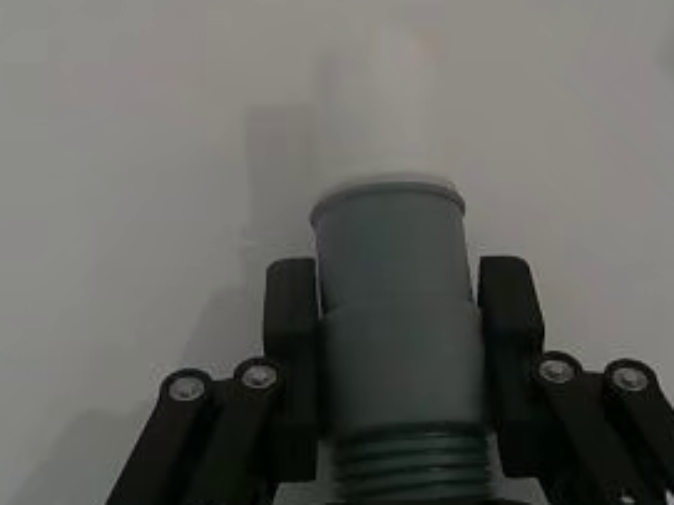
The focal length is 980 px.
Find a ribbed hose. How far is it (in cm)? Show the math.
Position in the image: (441, 461)
Edges: (337, 467), (488, 461)
Apparent size = sqrt((488 - 337)^2 + (467 - 461)^2) = 151 px
Actual size ≈ 2.1 cm
Depth = focal length * actual size / apparent size = 980 * 2.1 / 151 = 13.6 cm
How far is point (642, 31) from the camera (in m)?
0.17
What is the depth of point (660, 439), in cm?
12.7
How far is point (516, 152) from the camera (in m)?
0.16
